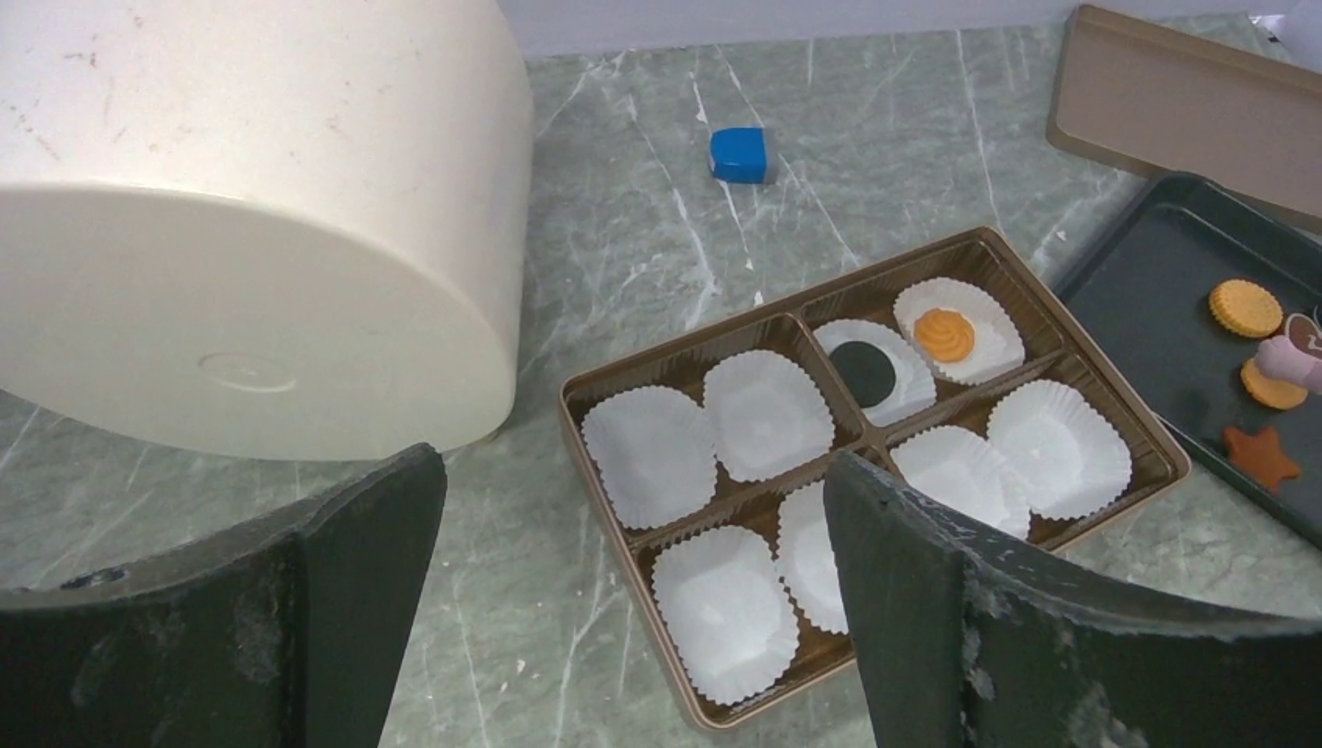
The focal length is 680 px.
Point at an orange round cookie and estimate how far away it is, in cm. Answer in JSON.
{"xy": [943, 334], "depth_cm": 46.2}
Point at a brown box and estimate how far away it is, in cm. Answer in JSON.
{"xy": [735, 328], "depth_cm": 41.5}
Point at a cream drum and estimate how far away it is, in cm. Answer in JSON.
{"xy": [250, 203], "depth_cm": 20.0}
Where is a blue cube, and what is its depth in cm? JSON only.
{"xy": [739, 153], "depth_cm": 52.2}
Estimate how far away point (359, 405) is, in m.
0.327
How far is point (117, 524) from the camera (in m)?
0.383
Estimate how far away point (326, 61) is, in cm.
23.1
